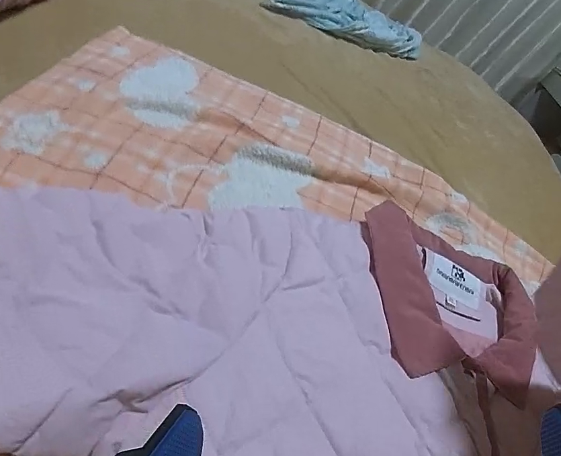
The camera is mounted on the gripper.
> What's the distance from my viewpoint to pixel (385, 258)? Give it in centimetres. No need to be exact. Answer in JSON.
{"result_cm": 36}
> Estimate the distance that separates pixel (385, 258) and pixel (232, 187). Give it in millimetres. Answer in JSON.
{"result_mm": 157}
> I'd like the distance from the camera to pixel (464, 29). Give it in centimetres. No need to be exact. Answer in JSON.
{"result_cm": 222}
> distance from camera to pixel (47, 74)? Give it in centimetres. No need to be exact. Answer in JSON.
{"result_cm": 38}
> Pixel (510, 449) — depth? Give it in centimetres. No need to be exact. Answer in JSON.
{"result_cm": 28}
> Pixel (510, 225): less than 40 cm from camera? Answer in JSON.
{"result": false}
